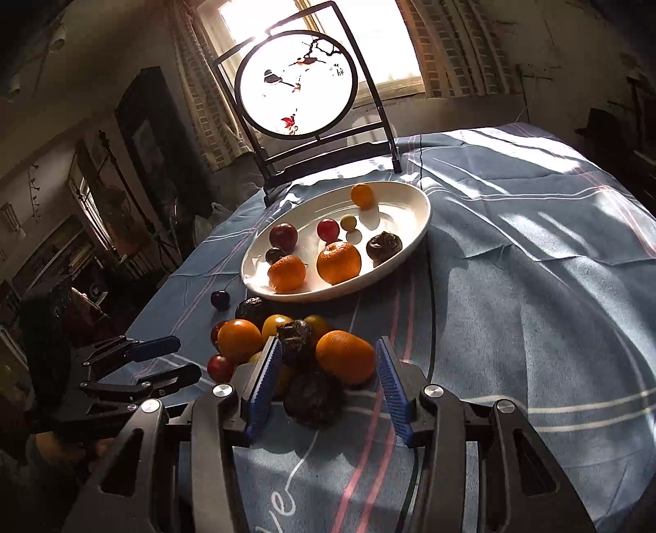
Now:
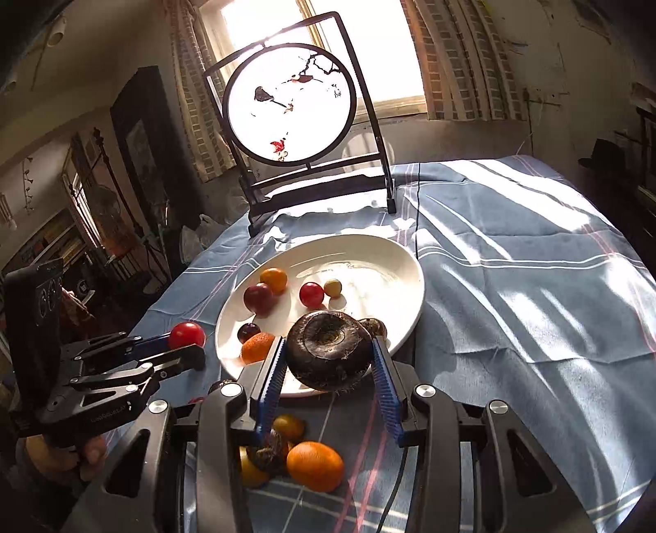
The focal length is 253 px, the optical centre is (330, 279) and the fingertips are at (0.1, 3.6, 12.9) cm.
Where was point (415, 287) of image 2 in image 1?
[423, 210]
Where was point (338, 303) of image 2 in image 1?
[354, 236]
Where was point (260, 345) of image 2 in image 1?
[287, 263]
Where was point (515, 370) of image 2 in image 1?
[523, 262]
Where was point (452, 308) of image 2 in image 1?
[459, 227]
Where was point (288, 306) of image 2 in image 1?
[309, 243]
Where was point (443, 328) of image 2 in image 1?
[452, 242]
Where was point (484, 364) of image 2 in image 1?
[493, 262]
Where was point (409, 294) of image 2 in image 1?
[418, 216]
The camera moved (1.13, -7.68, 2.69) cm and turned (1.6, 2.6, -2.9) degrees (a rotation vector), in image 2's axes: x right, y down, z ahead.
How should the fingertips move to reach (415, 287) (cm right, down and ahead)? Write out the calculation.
In image 1: (423, 210)
Lens distortion: too large to triangulate
Depth ≈ 25.4 cm
Right of the camera ≈ 8.9 cm
Down from the camera ≈ 0.8 cm
From the fingertips = (right, down, depth) - fingertips = (8.9, 0.8, 25.4) - (0.1, 3.6, 12.9) = (8.8, -2.8, 12.5) cm
If I closed now, would that point be between the fingertips? no
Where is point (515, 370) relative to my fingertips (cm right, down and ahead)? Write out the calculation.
In image 1: (523, 262)
Lens distortion: too large to triangulate
Depth ≈ 15.6 cm
Right of the camera ≈ 15.2 cm
Down from the camera ≈ 7.5 cm
From the fingertips = (right, down, depth) - fingertips = (15.2, 7.5, 15.6) - (0.1, 3.6, 12.9) = (15.1, 3.9, 2.7) cm
If I closed now, would that point be between the fingertips? no
